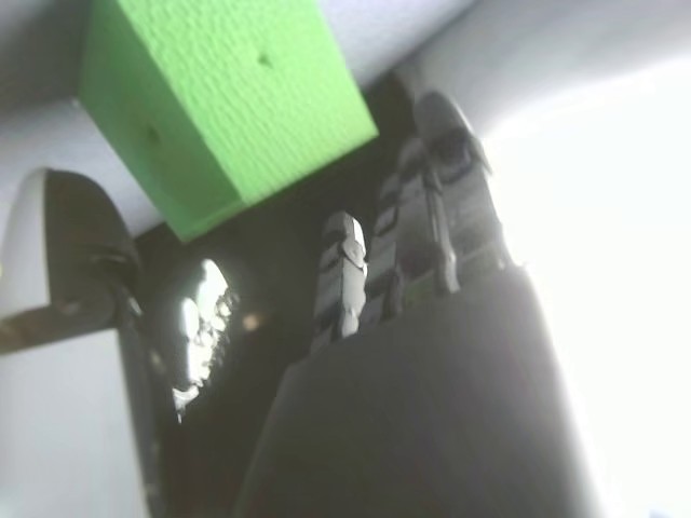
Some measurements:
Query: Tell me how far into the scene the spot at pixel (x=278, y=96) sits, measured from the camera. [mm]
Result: 102 mm
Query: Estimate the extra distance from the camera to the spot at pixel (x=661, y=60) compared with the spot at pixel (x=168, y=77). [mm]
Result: 157 mm
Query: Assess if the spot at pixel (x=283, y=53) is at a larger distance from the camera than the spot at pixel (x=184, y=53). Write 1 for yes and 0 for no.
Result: 1
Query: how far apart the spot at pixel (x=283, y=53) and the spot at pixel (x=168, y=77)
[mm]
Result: 37 mm
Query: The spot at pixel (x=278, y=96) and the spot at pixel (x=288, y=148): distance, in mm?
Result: 15 mm
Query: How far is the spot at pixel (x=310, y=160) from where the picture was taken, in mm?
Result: 109 mm
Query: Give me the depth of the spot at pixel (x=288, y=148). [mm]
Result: 102 mm
